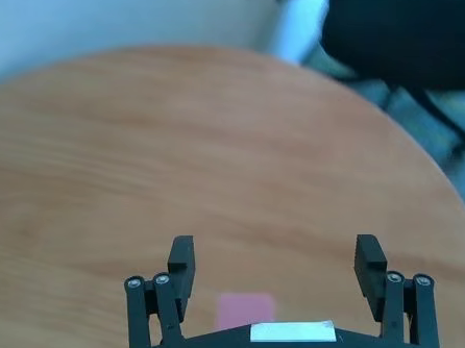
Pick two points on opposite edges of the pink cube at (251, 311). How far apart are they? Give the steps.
Physical size ≈ 4.3 cm
Edges: (217, 311), (274, 311)
Size in the image = 274 − 217 = 57 px
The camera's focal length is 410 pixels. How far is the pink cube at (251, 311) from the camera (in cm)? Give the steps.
Depth = focal length × physical size / size in the image = 410 × 4.3 / 57 = 30.9 cm
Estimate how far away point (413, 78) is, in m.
1.063
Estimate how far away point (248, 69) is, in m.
0.487
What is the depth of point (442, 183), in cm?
37.9
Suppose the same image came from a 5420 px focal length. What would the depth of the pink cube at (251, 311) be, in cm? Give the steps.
Depth = focal length × physical size / size in the image = 5420 × 4.3 / 57 = 408.9 cm
